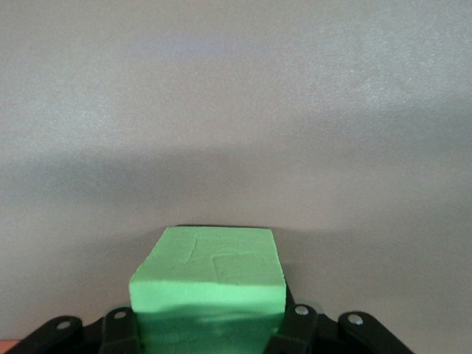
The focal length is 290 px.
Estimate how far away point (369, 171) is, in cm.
15.8
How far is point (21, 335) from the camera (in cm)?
19.0
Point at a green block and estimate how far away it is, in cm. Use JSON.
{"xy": [207, 291], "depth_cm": 10.4}
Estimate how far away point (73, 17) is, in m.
0.150
